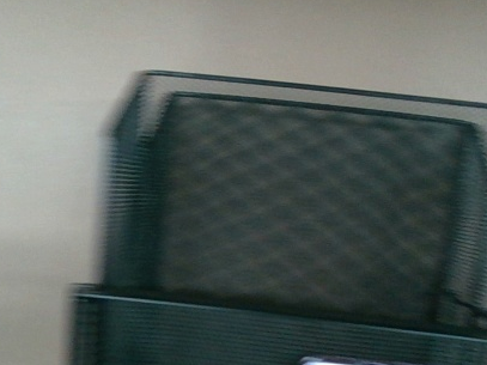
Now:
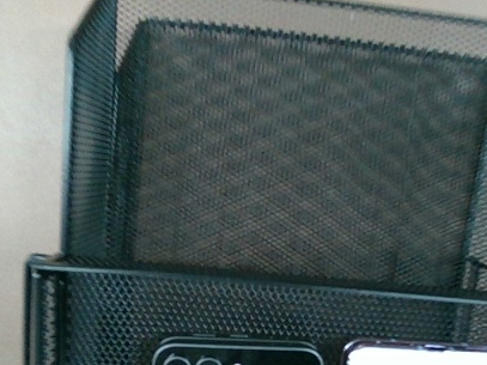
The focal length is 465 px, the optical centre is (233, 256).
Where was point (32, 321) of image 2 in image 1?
[79, 332]
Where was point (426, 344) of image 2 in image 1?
[370, 360]
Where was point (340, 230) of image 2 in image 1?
[331, 263]
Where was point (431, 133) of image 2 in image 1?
[410, 183]
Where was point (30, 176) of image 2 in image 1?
[81, 215]
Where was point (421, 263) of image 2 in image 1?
[402, 293]
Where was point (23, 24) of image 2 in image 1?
[79, 98]
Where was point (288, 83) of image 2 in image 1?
[288, 142]
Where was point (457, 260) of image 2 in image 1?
[434, 291]
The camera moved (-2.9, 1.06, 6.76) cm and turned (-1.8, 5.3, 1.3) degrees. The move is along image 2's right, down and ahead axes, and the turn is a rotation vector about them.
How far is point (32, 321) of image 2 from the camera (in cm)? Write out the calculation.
Same point in image 1: (79, 332)
Lens distortion: small
Without the rotation = (79, 332) rotated by (1.8, -5.3, -1.3) degrees = (32, 324)
Shift in y = 324 - 321 = 3 px, too small to triangulate
Estimated depth ~ 18.7 cm
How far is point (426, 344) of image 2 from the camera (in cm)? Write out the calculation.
Same point in image 1: (370, 360)
Lens distortion: small
Without the rotation = (370, 360) rotated by (1.8, -5.3, -1.3) degrees = (326, 340)
Shift in x = 326 - 426 = -100 px
Pixels from centre = 326 - 233 = 93 px
Depth = (focal length * move right - pixels from centre * move ahead) / shift = (465 * (-2.9) - 93 * 6.76) / (-100) = (-1348.5 - 628.68) / (-100) = -1977.18 / (-100) = 19.8 cm
